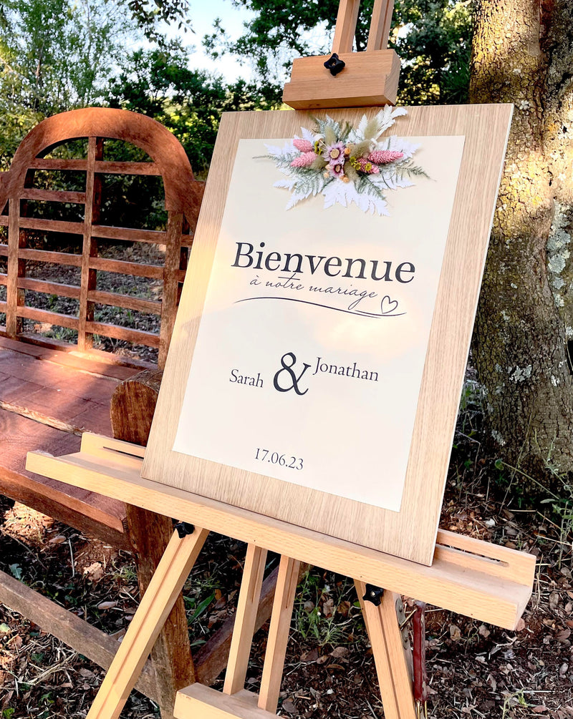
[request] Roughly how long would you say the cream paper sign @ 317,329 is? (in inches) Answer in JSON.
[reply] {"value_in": 19.4}
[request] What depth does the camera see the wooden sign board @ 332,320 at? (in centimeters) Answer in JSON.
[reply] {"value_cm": 120.5}
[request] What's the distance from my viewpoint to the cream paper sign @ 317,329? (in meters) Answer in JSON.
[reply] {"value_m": 1.215}
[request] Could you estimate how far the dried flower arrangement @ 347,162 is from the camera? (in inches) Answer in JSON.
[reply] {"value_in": 48.9}
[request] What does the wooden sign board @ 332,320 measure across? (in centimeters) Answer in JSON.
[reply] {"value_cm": 39.2}
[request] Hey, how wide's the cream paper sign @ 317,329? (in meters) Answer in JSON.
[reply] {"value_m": 0.305}
